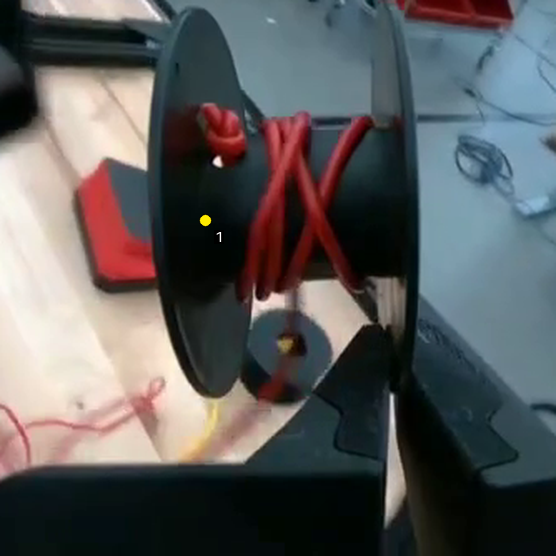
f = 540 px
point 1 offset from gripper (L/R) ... Left 4 cm.
